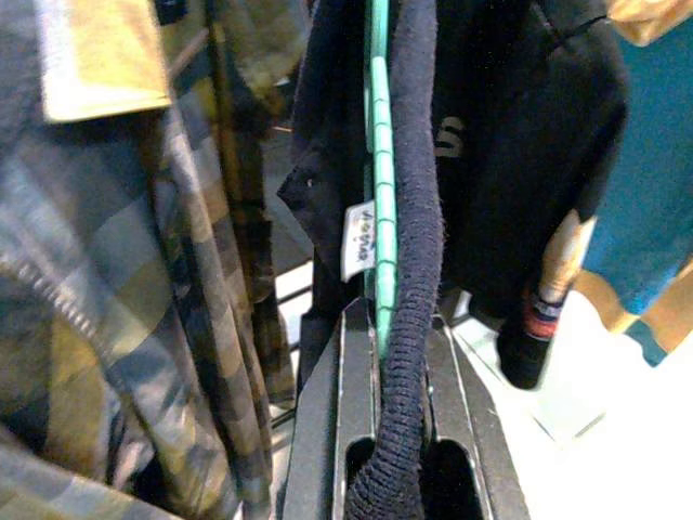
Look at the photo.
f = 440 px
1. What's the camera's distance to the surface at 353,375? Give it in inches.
Around 3 inches
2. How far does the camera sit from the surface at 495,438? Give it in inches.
Around 3 inches
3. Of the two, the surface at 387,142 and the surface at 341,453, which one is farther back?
The surface at 387,142
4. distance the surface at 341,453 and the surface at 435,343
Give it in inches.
Around 1 inch
